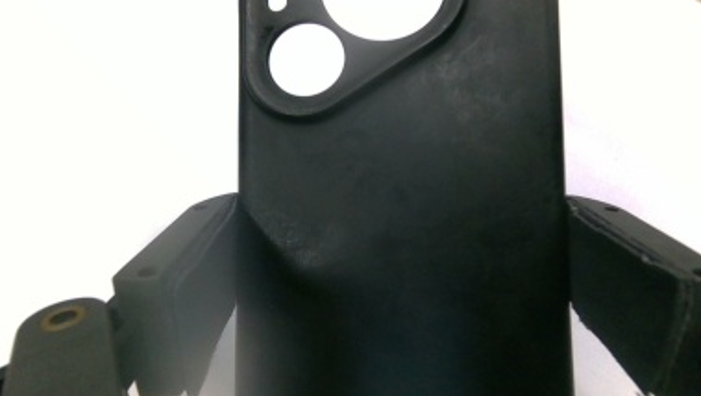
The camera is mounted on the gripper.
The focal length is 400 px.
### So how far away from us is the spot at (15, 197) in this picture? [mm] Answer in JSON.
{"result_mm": 171}

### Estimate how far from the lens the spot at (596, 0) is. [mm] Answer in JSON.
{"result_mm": 214}

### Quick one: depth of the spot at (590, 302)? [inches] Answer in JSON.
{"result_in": 3.0}

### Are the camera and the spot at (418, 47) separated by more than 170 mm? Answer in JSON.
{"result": false}

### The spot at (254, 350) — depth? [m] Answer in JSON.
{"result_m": 0.081}

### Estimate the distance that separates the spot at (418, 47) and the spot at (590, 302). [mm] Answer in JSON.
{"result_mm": 60}

